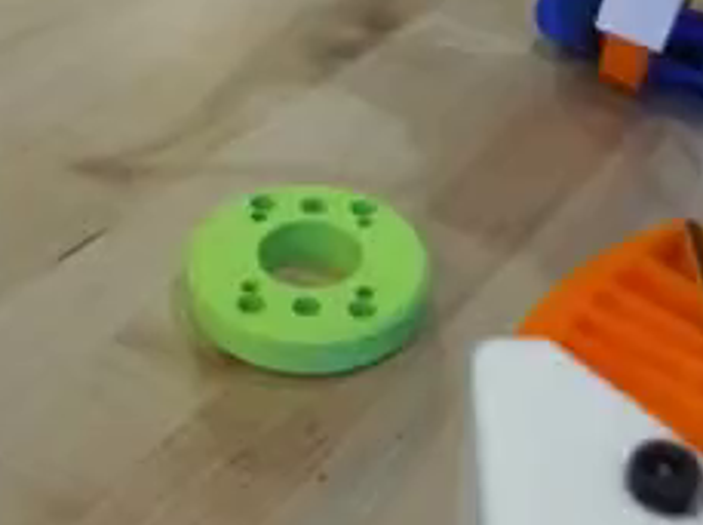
Not the length, the width: how wide is the round green disc? Report lengths in cm. 8.5 centimetres
Guess how far the round green disc is from the lens. Report lengths in cm. 42.8 centimetres
